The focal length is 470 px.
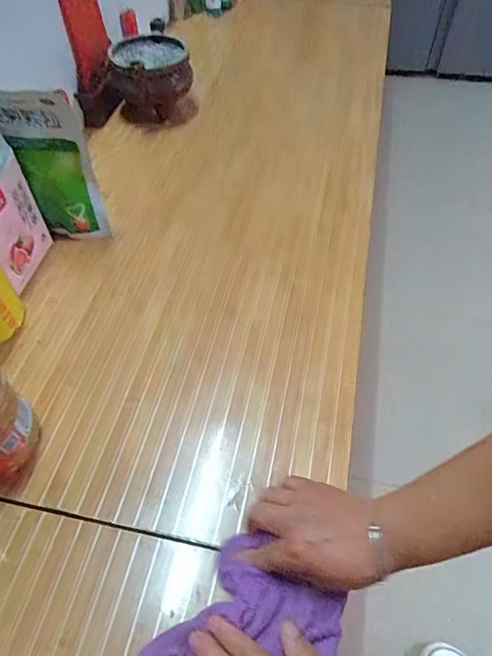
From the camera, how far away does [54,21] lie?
0.767 m

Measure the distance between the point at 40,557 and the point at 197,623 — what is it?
0.529ft

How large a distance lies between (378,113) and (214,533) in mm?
856

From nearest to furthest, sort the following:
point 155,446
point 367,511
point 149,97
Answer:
1. point 367,511
2. point 155,446
3. point 149,97

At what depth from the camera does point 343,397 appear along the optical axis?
0.543 meters

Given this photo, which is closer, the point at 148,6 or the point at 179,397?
the point at 179,397

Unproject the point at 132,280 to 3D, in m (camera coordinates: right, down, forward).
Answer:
(-0.150, -0.062, 0.622)

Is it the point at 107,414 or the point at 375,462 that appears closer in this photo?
the point at 107,414

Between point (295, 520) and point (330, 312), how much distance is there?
0.284 meters

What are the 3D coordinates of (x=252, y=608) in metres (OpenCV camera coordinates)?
(0.005, 0.238, 0.402)

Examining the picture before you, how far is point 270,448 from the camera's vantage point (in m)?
0.505

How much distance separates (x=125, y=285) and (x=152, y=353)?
0.112 metres

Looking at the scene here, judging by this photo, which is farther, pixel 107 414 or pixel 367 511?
pixel 107 414

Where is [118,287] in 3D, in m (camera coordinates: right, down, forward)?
(-0.167, -0.053, 0.621)

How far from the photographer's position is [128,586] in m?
0.434

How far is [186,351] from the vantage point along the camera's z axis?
56.9 cm

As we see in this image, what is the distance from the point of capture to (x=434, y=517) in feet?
1.185

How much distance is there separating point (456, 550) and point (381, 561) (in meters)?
0.057

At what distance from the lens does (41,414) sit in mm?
525

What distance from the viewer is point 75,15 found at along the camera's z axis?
77.3 cm

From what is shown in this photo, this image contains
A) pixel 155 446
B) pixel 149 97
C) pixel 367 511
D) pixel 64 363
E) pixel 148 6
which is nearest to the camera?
pixel 367 511

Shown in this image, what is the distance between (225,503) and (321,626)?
13.4cm

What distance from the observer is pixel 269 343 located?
0.581 metres
